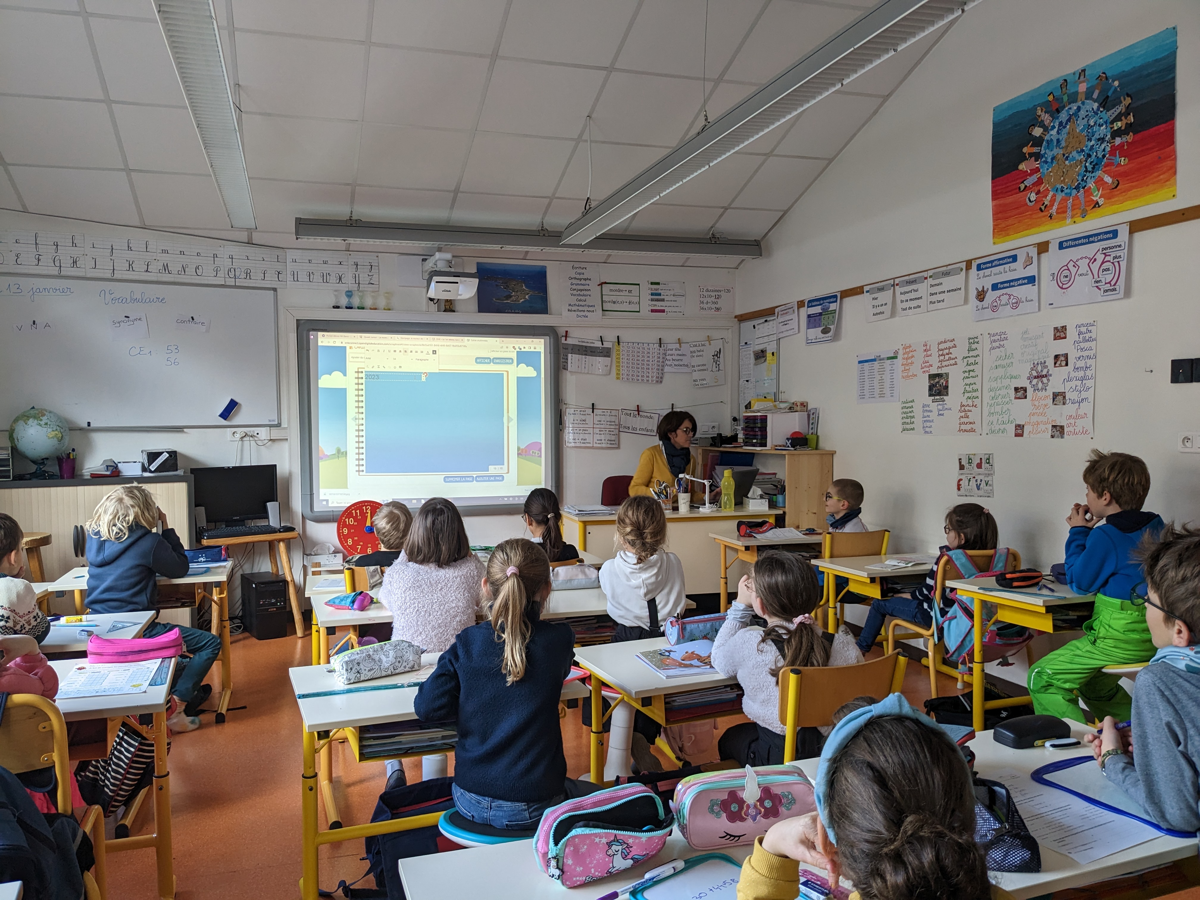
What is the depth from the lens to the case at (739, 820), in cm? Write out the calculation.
Opposite edges: (674, 816), (815, 796)
Real span across the view ≈ 23.6 cm
Apparent span = sqrt((815 - 674)^2 + (816 - 796)^2) = 142 px
Focal length ≈ 940 px
Depth = focal length * real span / apparent span = 940 * 23.6 / 142 = 156.2 cm
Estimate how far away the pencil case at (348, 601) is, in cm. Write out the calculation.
Opposite edges: (324, 602), (371, 602)
Real span across the view ≈ 17.9 cm
Apparent span = 371 - 324 = 47 px
Depth = focal length * real span / apparent span = 940 * 17.9 / 47 = 358.0 cm
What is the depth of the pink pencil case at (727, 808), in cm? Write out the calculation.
Opposite edges: (674, 815), (814, 795)
Real span across the view ≈ 23.6 cm
Apparent span = sqrt((814 - 674)^2 + (815 - 795)^2) = 141 px
Depth = focal length * real span / apparent span = 940 * 23.6 / 141 = 157.3 cm
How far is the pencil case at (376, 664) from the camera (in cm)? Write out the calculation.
Opposite edges: (334, 669), (422, 651)
Real span across the view ≈ 25.5 cm
Apparent span = sqrt((422 - 334)^2 + (669 - 651)^2) = 90 px
Depth = focal length * real span / apparent span = 940 * 25.5 / 90 = 266.3 cm
